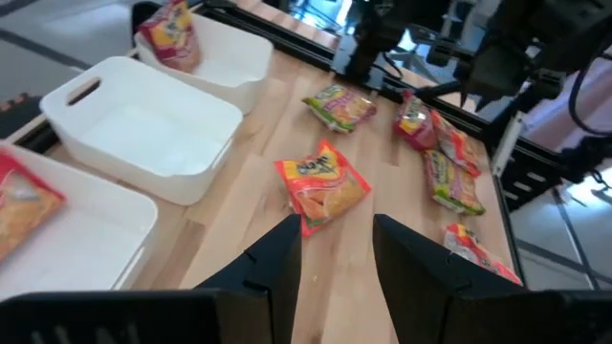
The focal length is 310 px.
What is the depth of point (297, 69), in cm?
69.6
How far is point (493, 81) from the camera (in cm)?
39.3
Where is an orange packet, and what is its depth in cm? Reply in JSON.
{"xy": [328, 187], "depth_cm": 45.1}
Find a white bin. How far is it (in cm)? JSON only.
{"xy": [145, 128], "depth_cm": 45.0}
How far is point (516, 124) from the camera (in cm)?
71.5
